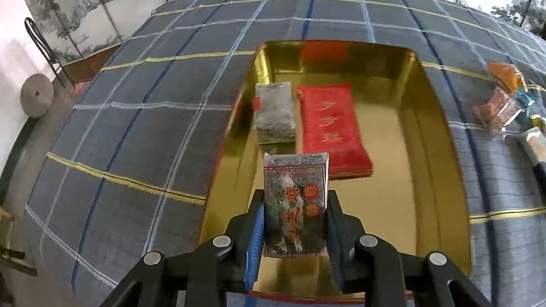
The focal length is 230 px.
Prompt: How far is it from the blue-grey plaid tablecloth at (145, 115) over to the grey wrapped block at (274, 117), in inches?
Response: 7.5

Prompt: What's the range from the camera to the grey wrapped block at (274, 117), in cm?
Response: 20.5

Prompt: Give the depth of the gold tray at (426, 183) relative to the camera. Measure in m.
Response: 0.187

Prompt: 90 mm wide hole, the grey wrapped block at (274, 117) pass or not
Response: Yes

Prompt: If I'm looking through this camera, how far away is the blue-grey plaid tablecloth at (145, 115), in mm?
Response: 263

